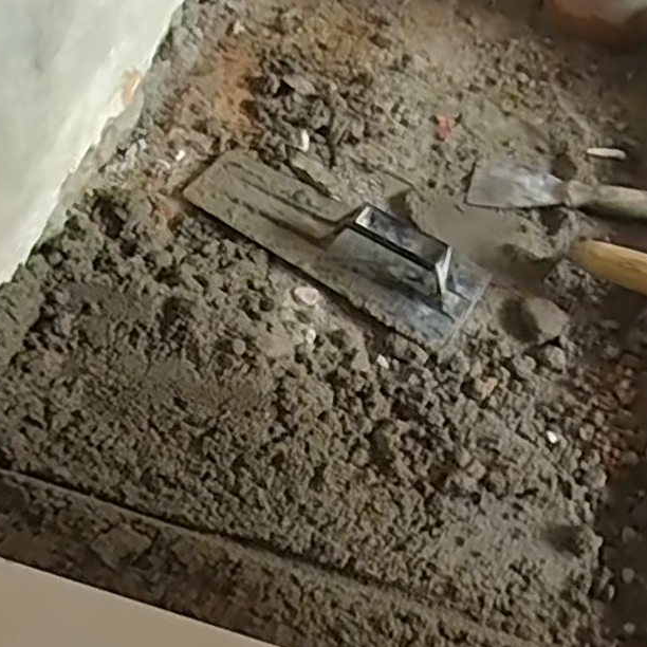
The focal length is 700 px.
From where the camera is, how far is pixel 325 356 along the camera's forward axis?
63.0cm

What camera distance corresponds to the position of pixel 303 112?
78.9 centimetres

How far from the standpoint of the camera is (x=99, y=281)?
614mm

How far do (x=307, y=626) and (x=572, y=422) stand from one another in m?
0.28

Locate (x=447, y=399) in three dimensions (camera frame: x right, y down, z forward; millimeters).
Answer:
(107, 65, 607)

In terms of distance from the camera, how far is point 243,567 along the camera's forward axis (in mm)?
493

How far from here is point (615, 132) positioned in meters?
0.79

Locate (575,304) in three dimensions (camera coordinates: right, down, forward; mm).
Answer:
(243, -18, 674)

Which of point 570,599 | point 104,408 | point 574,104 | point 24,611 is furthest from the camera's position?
point 574,104

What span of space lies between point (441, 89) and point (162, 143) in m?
0.33

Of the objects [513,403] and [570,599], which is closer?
[570,599]

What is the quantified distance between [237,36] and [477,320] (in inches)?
18.69

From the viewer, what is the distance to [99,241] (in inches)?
25.96

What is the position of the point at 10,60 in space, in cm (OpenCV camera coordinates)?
(-22.6, -18.9, 51.2)

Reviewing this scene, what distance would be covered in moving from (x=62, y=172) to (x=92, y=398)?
0.20 meters

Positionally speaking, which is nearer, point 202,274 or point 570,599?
point 570,599

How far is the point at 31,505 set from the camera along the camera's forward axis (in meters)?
0.51

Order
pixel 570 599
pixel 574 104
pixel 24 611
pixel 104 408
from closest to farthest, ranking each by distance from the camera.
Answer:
pixel 24 611, pixel 570 599, pixel 104 408, pixel 574 104

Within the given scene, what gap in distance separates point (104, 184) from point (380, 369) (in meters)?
0.34

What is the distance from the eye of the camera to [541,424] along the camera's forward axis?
60.0 centimetres

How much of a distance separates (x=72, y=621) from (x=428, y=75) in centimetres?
69.1

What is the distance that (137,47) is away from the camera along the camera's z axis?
2.295ft
